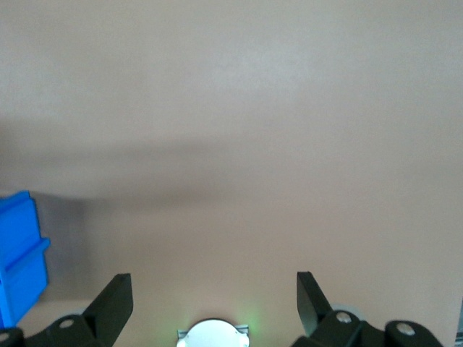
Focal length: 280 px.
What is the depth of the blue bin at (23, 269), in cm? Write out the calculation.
Real size ≈ 25.5 cm
Opposite edges: (24, 191), (24, 314)
Apparent size = 314 − 191 = 123 px
Depth = focal length × real size / apparent size = 280 × 25.5 / 123 = 58.0 cm
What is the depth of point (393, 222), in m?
0.681
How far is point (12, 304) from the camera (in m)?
0.535
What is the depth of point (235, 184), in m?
0.638
